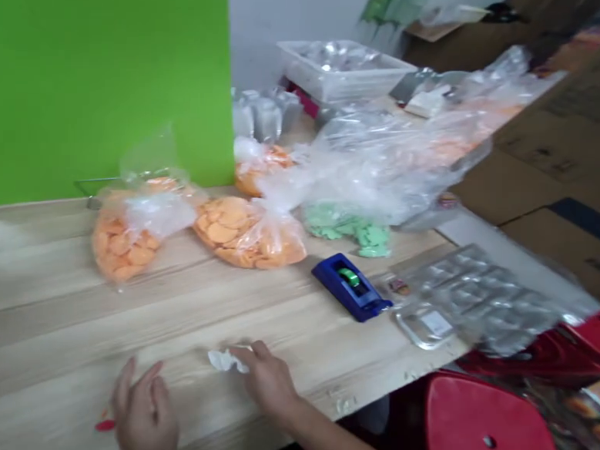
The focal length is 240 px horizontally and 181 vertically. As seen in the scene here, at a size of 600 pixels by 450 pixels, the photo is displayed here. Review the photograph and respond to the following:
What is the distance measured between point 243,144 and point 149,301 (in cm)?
51.6

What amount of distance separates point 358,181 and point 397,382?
1.468 feet

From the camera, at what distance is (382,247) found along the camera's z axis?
1.921 ft

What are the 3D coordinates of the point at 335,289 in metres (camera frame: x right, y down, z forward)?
(0.063, 0.160, 0.469)

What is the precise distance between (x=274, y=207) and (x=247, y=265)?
0.165m

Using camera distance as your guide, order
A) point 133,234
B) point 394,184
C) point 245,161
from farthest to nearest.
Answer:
point 245,161 → point 394,184 → point 133,234

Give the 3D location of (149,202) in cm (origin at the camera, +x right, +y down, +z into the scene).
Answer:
(-27.8, -5.5, 41.2)

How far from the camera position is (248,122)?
1.971ft

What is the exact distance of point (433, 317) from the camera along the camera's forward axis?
1.543 ft

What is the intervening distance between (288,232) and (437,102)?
103.2 centimetres

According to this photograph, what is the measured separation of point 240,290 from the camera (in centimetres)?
47.2

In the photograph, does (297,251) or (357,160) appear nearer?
(357,160)

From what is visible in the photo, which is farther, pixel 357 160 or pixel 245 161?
pixel 245 161

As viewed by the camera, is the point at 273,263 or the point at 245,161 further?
the point at 245,161

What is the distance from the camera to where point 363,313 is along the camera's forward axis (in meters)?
0.456

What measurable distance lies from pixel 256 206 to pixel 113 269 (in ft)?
1.042

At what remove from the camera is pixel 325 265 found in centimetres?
46.9

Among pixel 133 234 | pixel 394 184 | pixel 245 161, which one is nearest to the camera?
pixel 133 234

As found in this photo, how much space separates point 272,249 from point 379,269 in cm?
25.8

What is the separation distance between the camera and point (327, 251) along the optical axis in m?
0.565

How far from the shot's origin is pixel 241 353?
1.213 feet

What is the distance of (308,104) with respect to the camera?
918 mm

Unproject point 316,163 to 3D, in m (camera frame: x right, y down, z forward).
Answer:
(0.031, -0.161, 0.484)
